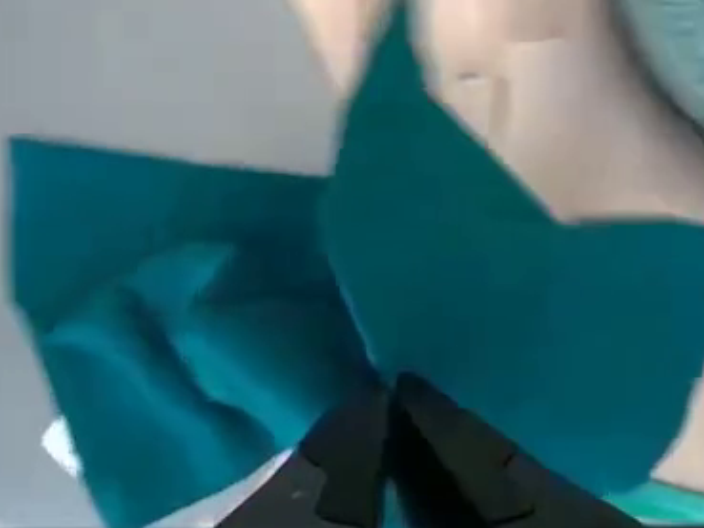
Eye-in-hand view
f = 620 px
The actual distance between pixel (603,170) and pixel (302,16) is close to 147 mm.
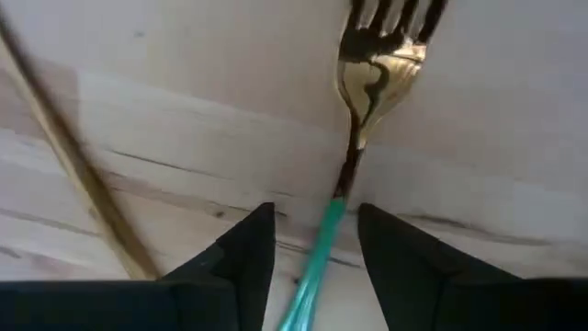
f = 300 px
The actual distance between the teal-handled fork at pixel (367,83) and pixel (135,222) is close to 104 mm.
